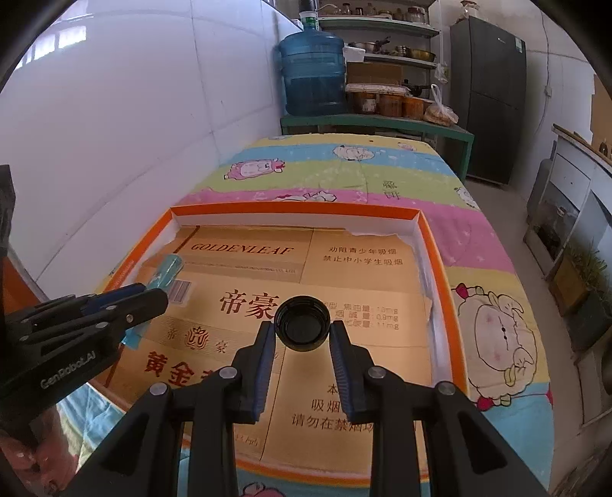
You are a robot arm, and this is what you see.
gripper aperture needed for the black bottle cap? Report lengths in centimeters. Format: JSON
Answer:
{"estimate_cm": 2.9}
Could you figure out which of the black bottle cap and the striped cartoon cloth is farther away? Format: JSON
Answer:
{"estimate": "striped cartoon cloth"}
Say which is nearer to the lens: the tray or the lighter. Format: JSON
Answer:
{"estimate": "lighter"}
